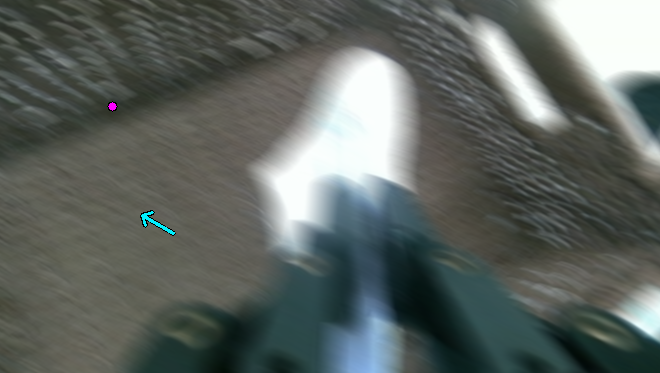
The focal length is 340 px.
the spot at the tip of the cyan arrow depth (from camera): 0.235 meters
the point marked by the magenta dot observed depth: 0.246 meters
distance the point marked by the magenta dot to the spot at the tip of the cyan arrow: 0.084 meters
